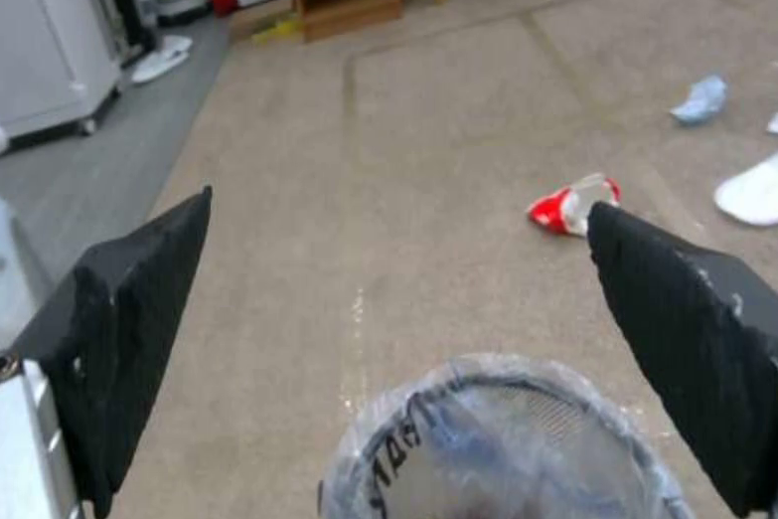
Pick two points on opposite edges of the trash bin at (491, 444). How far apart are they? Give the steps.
Physical span ~ 22.3 cm
Edge pixels: (339, 445), (645, 444)
Span in pixels = sqrt((645 - 339)**2 + (445 - 444)**2) = 306 px
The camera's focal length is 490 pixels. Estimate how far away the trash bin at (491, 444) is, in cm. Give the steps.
Depth = focal length * physical span / span in pixels = 490 * 22.3 / 306 = 35.7 cm
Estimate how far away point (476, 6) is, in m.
1.845
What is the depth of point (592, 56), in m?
1.374
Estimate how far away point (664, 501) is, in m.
0.315
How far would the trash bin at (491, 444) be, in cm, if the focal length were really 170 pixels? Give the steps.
Depth = focal length * physical span / span in pixels = 170 * 22.3 / 306 = 12.4 cm
